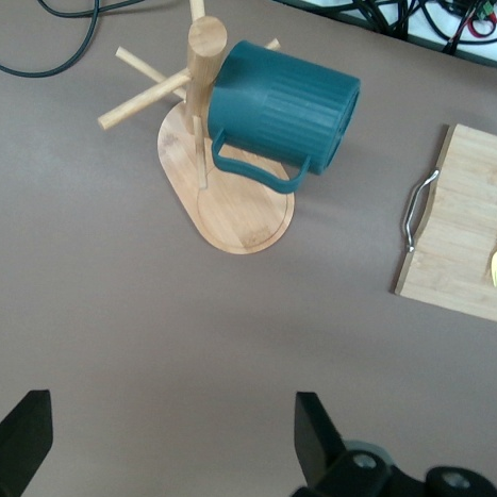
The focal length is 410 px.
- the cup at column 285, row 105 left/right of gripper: right
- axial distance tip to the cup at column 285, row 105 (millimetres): 151
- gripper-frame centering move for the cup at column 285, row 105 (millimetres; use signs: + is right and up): [73, 162]
